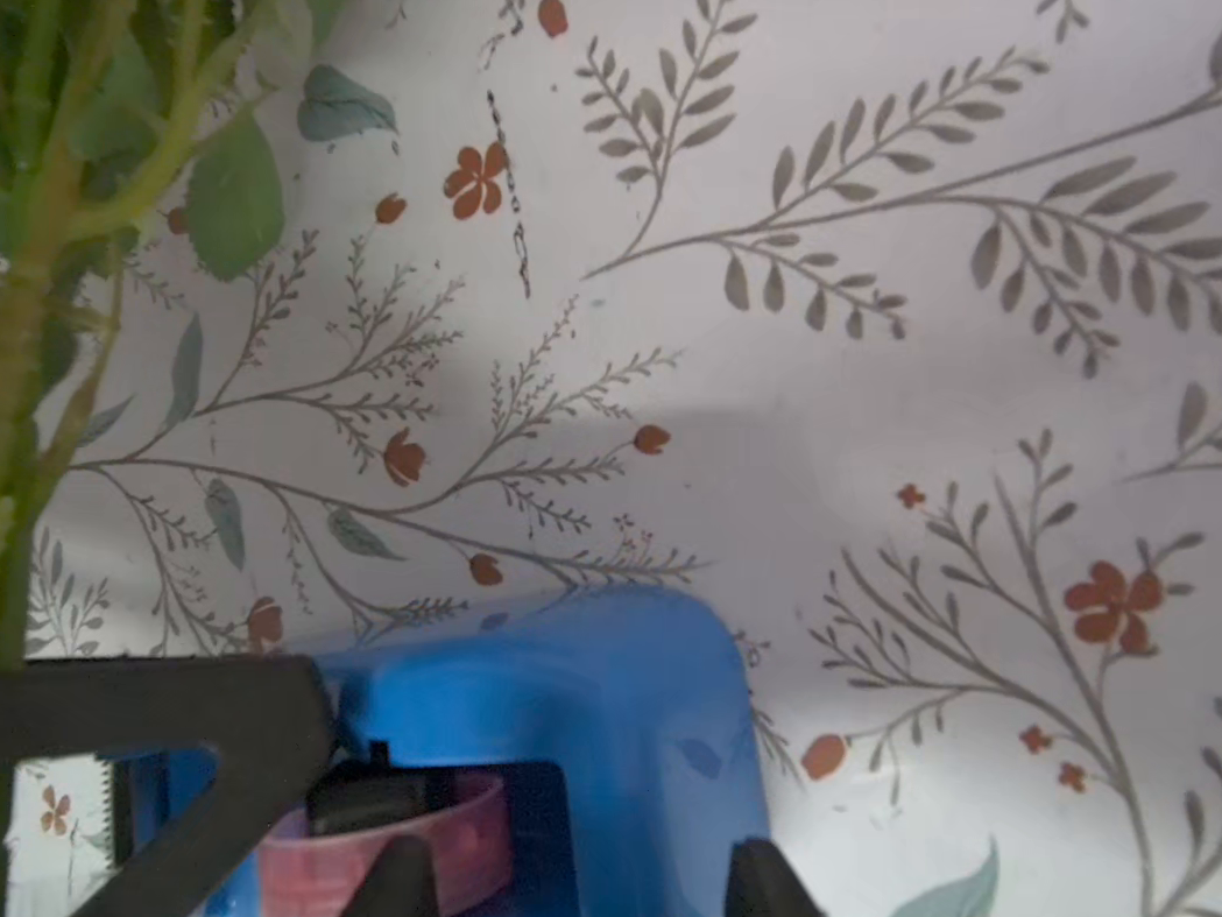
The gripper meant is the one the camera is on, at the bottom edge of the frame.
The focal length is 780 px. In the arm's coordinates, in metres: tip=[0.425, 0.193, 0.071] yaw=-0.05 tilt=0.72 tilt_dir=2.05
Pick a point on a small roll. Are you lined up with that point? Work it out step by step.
Small roll: pixel (470, 856)
Where the gripper would land if lowered vertically: (603, 871)
Error right in the image: about -0.022 m
Error up in the image: about -0.002 m
Image right, in the arm's axes = (cos(yaw), sin(yaw)) = (cos(-0.05), sin(-0.05)) = (0.999, -0.050)
Image up, in the arm's axes = (-sin(yaw), cos(yaw)) = (0.050, 0.999)
Move = error right * image right + error up * image up = -0.022 * (0.999, -0.050) + (-0.002) * (0.050, 0.999) = (-0.022, -0.001) m
New position = tip + move = (0.425, 0.193) + (-0.022, -0.001) = (0.403, 0.192) m
Distance to move = sqrt((-0.022)^2 + (-0.001)^2) = 0.022 m
Lined up (within 0.02 m)? 0.022 >= 0.02, so no
